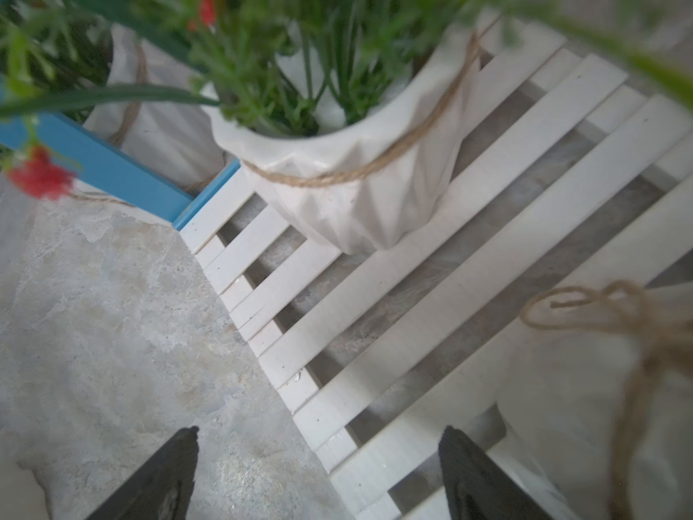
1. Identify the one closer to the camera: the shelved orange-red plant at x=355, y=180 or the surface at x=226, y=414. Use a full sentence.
Measured from the camera, the closer of the shelved orange-red plant at x=355, y=180 and the surface at x=226, y=414 is the shelved orange-red plant at x=355, y=180.
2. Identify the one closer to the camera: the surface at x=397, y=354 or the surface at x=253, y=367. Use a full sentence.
Measured from the camera, the closer of the surface at x=397, y=354 and the surface at x=253, y=367 is the surface at x=397, y=354.
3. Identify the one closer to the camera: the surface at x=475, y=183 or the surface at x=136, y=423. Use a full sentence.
Measured from the camera, the closer of the surface at x=475, y=183 and the surface at x=136, y=423 is the surface at x=475, y=183.
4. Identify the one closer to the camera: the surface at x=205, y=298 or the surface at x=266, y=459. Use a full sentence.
Measured from the camera, the closer of the surface at x=205, y=298 and the surface at x=266, y=459 is the surface at x=266, y=459.
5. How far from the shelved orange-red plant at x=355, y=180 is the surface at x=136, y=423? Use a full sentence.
The Euclidean distance from the surface at x=136, y=423 to the shelved orange-red plant at x=355, y=180 measures 22.2 centimeters.
